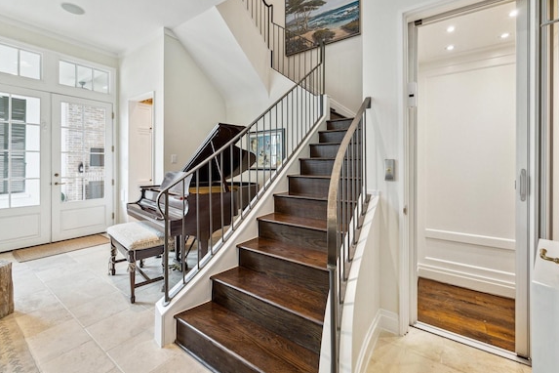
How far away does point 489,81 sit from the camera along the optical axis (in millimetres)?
2812

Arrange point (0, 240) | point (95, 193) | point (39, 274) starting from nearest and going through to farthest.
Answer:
point (39, 274) < point (0, 240) < point (95, 193)

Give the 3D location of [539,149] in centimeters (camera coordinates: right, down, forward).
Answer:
(167, -24, 174)

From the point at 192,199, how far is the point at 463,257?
2.97m

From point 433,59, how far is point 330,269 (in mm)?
3032

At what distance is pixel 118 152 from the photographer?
16.0 feet

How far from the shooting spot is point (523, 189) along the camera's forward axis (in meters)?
1.83

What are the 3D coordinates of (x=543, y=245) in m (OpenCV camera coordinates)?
(1.53, 0.34, 1.59)

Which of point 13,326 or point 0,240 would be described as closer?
point 13,326

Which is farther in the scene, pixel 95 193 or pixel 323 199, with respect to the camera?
pixel 95 193

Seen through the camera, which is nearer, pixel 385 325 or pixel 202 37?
pixel 385 325

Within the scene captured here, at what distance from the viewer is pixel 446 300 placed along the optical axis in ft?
8.85

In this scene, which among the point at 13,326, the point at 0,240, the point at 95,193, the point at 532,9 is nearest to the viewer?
the point at 532,9

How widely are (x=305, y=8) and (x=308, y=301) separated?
195 inches

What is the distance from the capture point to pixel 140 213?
3043mm

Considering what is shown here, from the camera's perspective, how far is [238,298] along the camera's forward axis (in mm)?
1922

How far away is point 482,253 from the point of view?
9.53 ft

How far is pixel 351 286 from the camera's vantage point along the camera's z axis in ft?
5.10

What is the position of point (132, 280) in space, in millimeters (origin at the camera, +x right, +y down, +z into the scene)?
(-1372, 872, 2460)

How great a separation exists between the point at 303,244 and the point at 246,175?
2.46 meters

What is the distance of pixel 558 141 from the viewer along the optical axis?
1.72 m

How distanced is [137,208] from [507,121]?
4.21 meters

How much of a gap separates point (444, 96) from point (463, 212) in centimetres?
133
